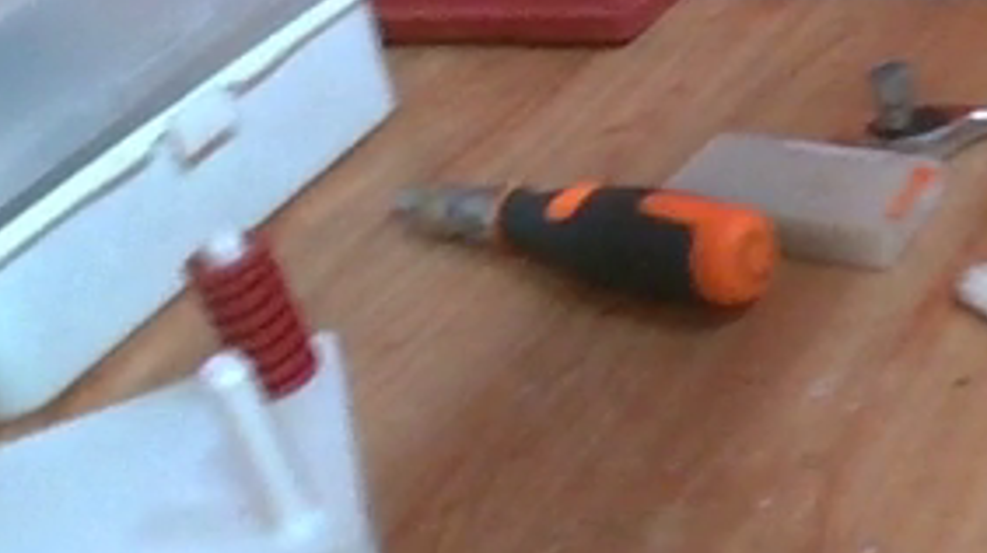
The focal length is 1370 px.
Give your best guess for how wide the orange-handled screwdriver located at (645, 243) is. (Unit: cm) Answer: Approximately 3.3cm
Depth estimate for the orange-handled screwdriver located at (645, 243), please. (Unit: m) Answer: Approximately 0.469m
